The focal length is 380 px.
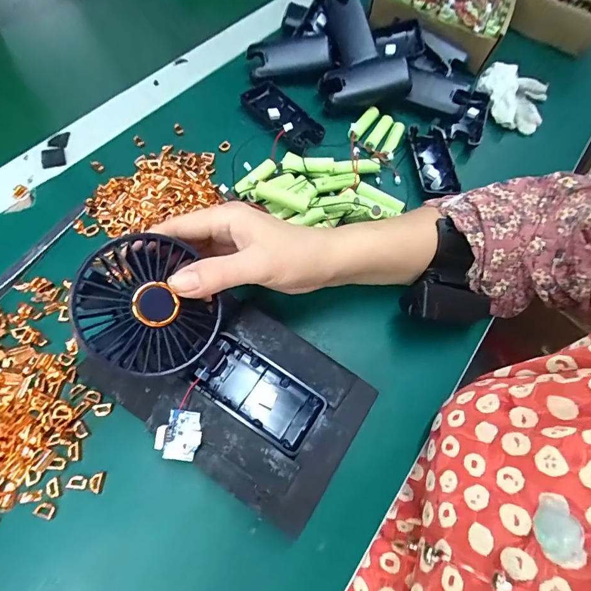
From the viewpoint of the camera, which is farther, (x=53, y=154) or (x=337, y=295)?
(x=53, y=154)

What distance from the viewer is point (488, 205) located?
308 millimetres

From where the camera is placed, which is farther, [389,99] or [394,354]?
[389,99]

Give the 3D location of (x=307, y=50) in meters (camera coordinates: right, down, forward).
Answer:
(0.014, -0.283, 0.435)

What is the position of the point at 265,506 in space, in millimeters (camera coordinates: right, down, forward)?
(-19, 137, 244)

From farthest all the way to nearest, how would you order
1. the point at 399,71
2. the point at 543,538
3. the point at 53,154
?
the point at 399,71
the point at 53,154
the point at 543,538

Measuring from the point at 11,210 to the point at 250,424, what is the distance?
0.29 metres

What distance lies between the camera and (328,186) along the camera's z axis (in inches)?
14.78

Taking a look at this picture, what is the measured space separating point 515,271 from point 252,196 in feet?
0.80

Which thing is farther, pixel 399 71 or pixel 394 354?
pixel 399 71

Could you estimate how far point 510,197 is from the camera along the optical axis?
0.32m

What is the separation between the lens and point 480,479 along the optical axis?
223 millimetres

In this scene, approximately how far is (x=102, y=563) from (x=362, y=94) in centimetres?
47.6

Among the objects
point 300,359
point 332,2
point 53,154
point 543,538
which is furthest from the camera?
point 332,2

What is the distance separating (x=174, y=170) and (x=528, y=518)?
376 millimetres

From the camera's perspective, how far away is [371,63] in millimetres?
425

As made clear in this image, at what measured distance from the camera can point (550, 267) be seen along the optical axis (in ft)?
0.98

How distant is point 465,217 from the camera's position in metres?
0.30

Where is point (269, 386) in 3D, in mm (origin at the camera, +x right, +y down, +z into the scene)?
(-19, 66, 273)

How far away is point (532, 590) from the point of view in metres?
0.18

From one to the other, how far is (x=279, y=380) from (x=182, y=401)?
68 millimetres

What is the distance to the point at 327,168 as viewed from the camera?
0.38 meters
